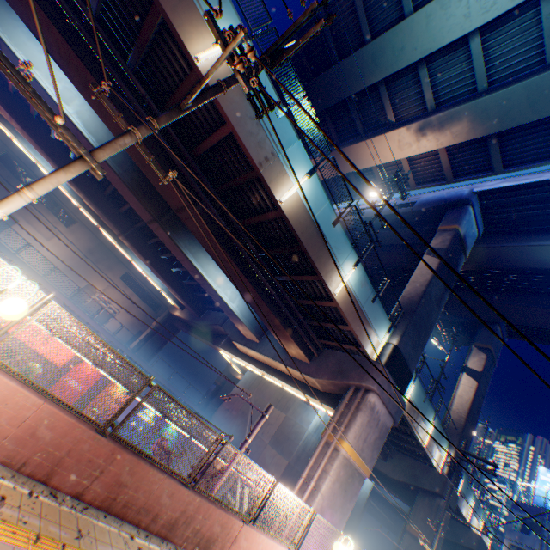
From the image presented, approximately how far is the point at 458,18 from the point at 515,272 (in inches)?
789

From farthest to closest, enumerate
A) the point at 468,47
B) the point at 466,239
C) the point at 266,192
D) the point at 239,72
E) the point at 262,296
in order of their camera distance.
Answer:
the point at 466,239
the point at 468,47
the point at 262,296
the point at 266,192
the point at 239,72

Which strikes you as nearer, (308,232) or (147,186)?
(308,232)

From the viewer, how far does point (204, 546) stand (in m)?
6.65

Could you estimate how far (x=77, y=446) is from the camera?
4988 millimetres

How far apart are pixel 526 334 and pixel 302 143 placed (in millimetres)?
29497

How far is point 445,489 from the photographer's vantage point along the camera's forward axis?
20234 mm

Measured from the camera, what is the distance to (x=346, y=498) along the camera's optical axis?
42.4 feet

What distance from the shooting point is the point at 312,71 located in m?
21.6

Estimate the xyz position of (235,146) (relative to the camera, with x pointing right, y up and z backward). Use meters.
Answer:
(-1.50, 4.83, -10.33)

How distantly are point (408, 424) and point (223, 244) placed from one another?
1689cm

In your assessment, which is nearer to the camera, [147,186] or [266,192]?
[266,192]

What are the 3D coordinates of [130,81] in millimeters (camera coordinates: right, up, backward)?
(-5451, 7295, -10352)

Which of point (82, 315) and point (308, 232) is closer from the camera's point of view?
point (308, 232)

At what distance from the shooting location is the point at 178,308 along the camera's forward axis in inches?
1405

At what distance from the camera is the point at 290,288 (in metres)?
15.2

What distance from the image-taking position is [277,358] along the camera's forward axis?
18672 millimetres

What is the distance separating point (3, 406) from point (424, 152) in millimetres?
23381

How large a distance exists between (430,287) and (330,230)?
943 cm

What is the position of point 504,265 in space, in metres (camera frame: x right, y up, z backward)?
(18.73, 0.74, -22.48)

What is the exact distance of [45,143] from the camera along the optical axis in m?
21.5

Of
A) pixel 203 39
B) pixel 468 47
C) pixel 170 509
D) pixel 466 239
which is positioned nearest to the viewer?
pixel 170 509

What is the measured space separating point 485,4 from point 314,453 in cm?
2269
